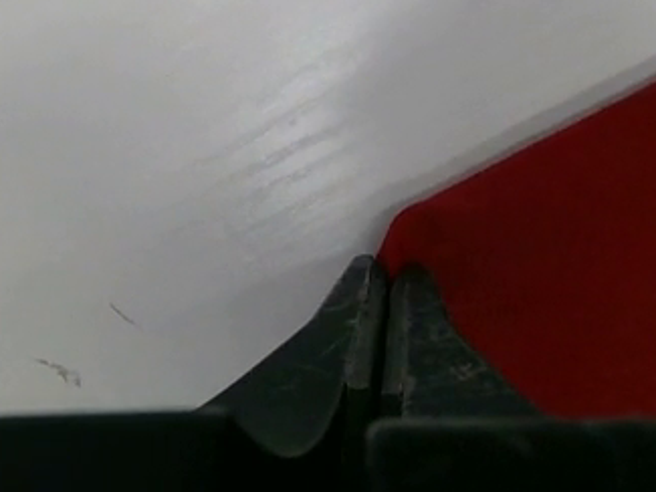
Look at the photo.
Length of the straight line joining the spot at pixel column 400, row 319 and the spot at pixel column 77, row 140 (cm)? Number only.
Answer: 8.2
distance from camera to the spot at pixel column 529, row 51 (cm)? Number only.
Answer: 13.7
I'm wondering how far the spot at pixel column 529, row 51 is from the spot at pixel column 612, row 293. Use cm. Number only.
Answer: 4.9
